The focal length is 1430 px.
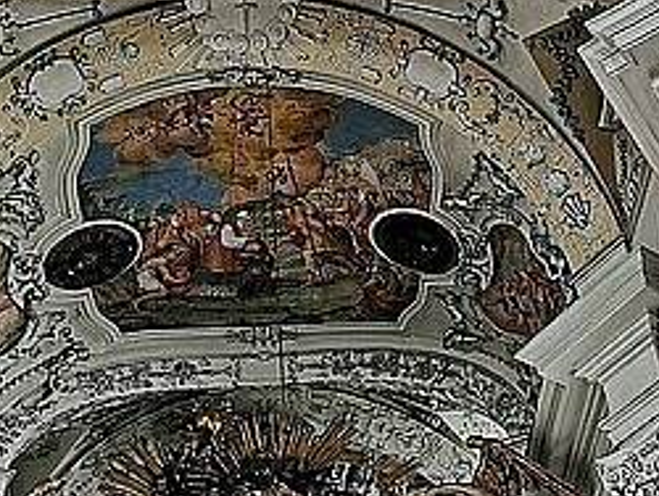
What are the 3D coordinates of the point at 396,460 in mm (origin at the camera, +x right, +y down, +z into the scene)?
(609, 1924, 12899)

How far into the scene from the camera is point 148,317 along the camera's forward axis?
1225 centimetres

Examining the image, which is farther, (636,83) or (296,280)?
(296,280)

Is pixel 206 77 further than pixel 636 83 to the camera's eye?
Yes

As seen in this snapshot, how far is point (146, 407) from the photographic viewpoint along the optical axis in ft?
41.9

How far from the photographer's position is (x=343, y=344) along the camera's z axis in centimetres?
1247

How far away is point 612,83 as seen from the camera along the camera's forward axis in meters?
8.35

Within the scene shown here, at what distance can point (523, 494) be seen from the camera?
1078 cm

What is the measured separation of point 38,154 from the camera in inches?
411

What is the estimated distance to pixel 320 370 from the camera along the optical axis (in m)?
12.6

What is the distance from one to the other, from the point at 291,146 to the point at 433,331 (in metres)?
2.27

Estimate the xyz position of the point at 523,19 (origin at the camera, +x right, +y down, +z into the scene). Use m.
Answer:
(1.32, -1.54, 9.86)

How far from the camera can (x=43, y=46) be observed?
1008 centimetres

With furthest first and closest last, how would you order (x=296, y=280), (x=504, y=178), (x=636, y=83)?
1. (x=296, y=280)
2. (x=504, y=178)
3. (x=636, y=83)

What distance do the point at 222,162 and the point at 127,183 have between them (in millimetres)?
732

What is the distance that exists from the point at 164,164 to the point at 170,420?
113 inches

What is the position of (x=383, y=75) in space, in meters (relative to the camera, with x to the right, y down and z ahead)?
(0.39, -1.21, 10.27)

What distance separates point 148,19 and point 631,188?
3.49 m

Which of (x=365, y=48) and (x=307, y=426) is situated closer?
(x=365, y=48)

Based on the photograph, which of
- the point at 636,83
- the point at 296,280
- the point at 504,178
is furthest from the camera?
the point at 296,280

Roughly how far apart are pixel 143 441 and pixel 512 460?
378 cm

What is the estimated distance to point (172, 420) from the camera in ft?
42.2

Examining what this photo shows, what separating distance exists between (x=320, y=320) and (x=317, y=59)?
286cm
